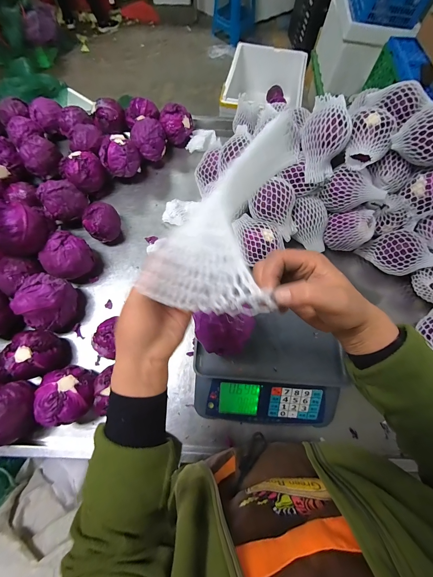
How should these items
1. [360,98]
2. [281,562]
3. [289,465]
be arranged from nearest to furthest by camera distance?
[281,562], [289,465], [360,98]

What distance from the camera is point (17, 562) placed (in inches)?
30.76

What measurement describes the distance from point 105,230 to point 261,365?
54.5 cm

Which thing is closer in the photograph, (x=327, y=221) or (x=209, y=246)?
(x=209, y=246)

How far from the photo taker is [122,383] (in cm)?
25.8

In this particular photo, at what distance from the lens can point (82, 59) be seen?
6.614 feet

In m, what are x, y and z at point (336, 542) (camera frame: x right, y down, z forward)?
(0.097, 0.206, 0.199)

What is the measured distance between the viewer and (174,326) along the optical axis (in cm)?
27.8

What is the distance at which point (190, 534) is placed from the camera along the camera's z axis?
0.238 m

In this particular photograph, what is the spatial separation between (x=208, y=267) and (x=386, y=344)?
0.664 ft

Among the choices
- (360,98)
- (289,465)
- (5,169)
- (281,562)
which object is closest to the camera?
(281,562)

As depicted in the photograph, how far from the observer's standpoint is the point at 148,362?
10.16 inches

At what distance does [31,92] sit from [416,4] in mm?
2259

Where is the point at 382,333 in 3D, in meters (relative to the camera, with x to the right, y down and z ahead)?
(0.171, 0.047, 0.253)

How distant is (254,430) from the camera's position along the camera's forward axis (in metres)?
0.594

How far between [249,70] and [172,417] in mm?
1947

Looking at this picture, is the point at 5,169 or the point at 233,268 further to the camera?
the point at 5,169

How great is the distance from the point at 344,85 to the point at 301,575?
89.63 inches

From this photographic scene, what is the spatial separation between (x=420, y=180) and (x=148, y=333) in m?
0.774

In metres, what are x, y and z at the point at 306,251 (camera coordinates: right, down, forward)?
(0.088, -0.036, 0.239)

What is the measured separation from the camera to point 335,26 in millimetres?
1582

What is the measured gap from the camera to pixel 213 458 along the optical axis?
0.469m

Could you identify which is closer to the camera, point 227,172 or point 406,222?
point 227,172
